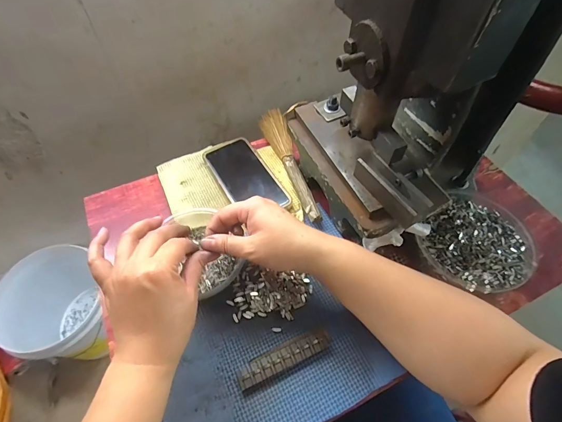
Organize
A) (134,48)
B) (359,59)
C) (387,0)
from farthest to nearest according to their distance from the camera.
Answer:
(134,48), (359,59), (387,0)

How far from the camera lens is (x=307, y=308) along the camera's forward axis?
0.373 metres

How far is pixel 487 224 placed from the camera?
0.406 meters

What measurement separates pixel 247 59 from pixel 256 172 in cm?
24.6

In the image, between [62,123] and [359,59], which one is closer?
[359,59]

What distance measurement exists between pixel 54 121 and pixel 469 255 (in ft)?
2.263

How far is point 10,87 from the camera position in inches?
19.84

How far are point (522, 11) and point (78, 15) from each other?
530mm

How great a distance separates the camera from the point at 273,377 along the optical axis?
0.334 meters

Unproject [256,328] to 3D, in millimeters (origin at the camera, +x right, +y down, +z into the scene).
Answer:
(-28, 133, 361)

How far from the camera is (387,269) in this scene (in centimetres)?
30.3

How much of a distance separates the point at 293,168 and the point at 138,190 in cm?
24.1

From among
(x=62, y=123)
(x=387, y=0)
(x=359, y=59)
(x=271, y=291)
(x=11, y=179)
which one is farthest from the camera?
(x=11, y=179)

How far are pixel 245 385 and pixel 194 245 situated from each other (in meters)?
0.151

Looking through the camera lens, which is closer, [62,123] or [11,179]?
[62,123]

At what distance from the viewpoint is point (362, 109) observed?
34.3 cm

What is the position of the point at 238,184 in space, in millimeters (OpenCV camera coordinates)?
(-62, -38, 462)

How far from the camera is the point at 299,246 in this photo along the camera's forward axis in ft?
0.966

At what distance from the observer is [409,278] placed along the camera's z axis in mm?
301

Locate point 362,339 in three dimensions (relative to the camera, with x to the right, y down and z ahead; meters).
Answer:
(0.090, 0.143, 0.354)

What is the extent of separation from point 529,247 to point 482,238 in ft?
0.187

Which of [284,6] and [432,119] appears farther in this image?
[284,6]

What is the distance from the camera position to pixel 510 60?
37.0 cm
